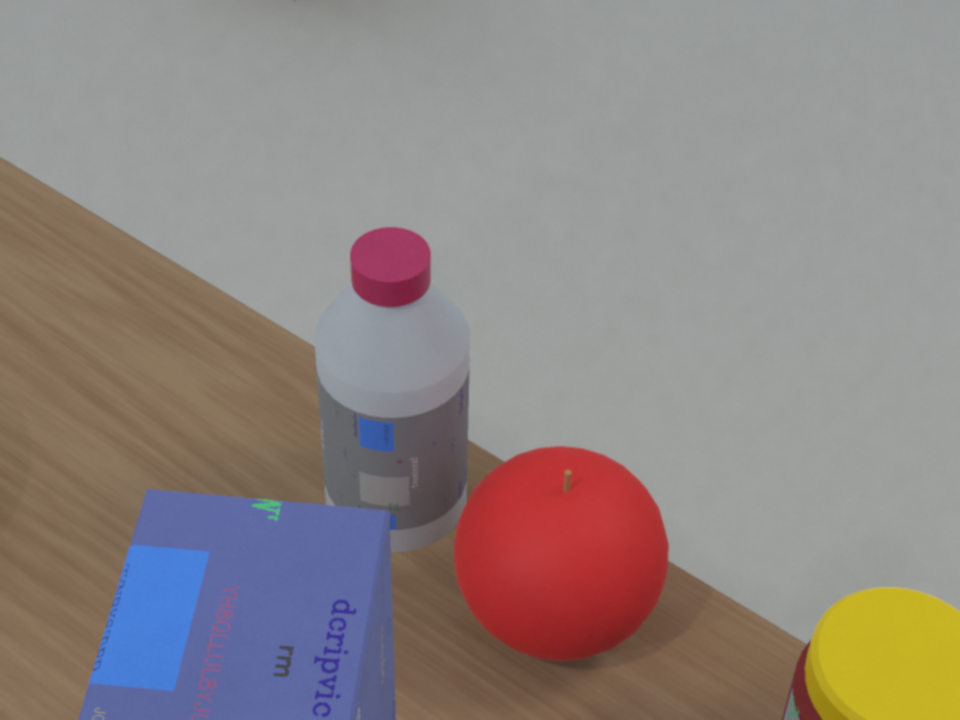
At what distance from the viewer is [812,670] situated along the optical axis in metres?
0.522

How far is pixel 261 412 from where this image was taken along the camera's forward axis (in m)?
0.775

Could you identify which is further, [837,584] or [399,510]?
[837,584]

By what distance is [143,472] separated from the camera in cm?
75.0

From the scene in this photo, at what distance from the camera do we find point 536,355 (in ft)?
6.323

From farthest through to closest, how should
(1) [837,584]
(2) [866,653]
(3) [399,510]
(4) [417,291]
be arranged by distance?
(1) [837,584]
(3) [399,510]
(4) [417,291]
(2) [866,653]

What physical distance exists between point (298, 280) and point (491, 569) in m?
1.385

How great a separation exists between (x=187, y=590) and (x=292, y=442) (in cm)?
38.7

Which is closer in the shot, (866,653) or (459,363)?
(866,653)

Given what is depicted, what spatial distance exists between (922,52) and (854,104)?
15.9 centimetres

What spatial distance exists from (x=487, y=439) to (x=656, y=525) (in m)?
1.184

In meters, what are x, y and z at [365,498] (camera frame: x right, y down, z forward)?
(-0.046, 0.056, 0.700)

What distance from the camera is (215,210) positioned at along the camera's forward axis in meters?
2.084

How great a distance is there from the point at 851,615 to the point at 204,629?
238mm

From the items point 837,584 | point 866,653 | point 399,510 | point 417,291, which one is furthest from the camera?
point 837,584

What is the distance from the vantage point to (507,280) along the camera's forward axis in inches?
79.12

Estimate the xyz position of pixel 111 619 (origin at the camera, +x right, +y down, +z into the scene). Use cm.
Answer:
(-7.9, 5.6, 37.1)

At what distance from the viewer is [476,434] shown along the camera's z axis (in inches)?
72.64

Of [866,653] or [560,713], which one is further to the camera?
[560,713]

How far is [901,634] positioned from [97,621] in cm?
32.9

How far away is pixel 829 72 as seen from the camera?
2.297 meters

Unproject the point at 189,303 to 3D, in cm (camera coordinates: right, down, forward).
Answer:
(-13.8, -2.7, 82.2)

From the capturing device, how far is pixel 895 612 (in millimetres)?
533
